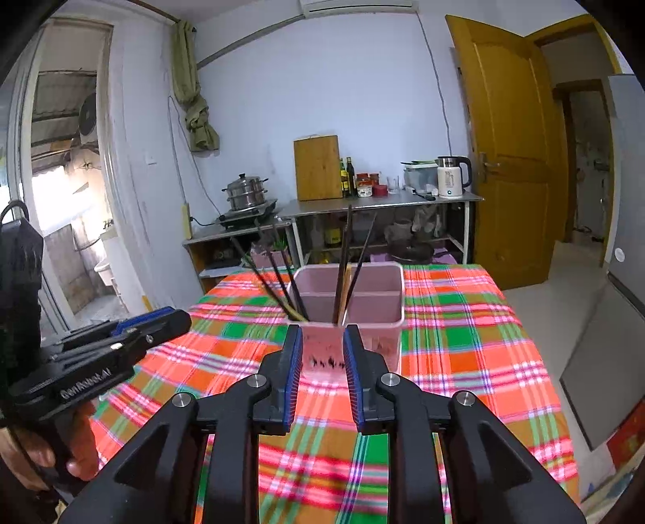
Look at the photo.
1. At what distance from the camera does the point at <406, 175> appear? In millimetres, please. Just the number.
1570
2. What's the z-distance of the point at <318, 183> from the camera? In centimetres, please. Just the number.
165.5
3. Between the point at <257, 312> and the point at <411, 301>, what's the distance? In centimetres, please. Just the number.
32.5
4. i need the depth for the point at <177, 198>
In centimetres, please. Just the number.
135.8
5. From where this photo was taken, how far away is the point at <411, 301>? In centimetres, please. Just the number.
46.8
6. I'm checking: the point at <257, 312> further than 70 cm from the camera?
No.
